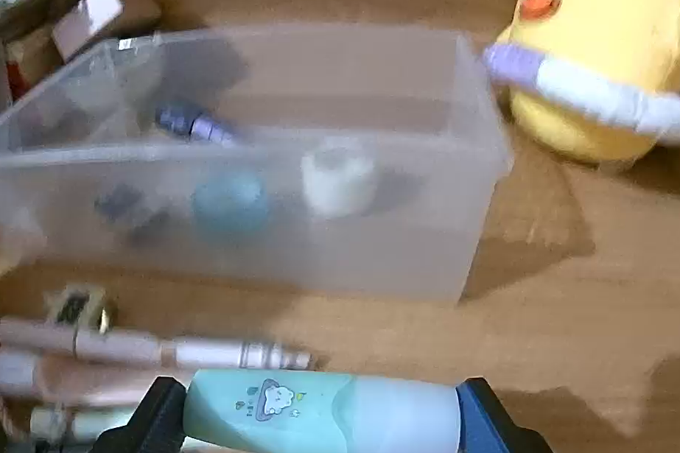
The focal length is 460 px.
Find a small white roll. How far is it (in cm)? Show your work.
Location: (340, 176)
Endpoints: (303, 182), (377, 177)
Size in the image = sqrt((377 - 303)^2 + (182 - 177)^2) = 74 px
True size: about 2.6 cm
Distance from the camera = focal length * true size / size in the image = 460 * 2.6 / 74 = 16.2 cm
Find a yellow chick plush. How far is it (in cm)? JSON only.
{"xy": [610, 26], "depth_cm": 18.2}
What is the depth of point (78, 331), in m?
0.163
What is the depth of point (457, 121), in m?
0.264
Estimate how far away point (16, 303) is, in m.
0.211
